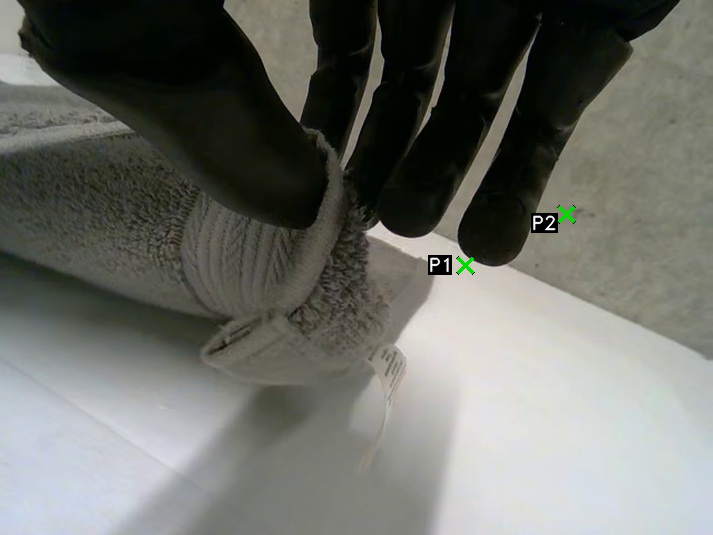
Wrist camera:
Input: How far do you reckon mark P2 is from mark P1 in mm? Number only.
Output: 161
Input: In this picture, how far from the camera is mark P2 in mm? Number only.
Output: 593
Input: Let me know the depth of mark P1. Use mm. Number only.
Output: 571
